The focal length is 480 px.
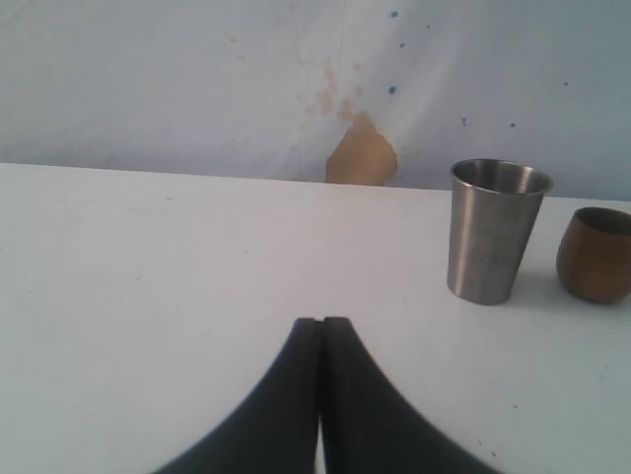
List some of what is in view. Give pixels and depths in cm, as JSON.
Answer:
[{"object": "wall", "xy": [149, 80], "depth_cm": 77.5}]

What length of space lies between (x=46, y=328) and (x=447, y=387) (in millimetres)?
342

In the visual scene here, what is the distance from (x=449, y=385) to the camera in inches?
14.88

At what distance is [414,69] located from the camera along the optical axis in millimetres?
724

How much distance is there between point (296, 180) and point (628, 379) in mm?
555

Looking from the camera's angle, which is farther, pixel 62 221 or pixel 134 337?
pixel 62 221

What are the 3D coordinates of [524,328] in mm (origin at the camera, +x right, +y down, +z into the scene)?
(191, 103, 446)

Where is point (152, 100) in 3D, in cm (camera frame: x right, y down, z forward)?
(-26.1, -18.6, 78.9)

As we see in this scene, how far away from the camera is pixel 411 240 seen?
1.969 ft

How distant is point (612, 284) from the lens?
1.522 feet

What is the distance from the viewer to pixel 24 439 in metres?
0.324

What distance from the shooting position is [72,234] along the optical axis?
1.922 feet

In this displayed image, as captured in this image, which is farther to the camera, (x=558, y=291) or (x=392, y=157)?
(x=392, y=157)

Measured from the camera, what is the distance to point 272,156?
2.665 feet

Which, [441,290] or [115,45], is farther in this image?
[115,45]

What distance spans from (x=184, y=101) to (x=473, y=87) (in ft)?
1.474

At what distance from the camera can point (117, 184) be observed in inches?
28.94

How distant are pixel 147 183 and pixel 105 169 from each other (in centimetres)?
10.8
